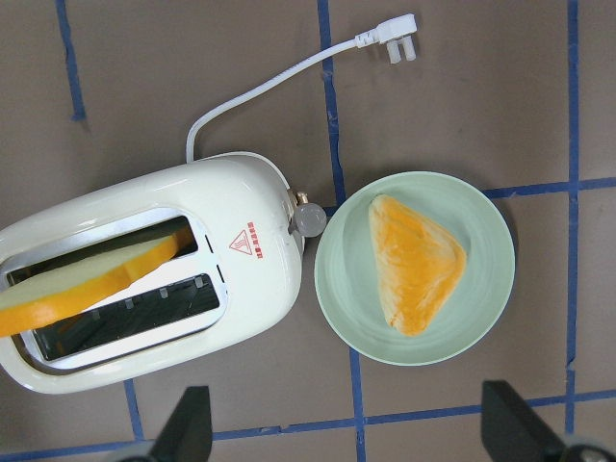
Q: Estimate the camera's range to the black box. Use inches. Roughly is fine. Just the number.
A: can't see any black box
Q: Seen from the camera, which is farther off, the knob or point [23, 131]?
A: point [23, 131]
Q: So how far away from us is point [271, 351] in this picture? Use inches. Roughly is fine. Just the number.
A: 19
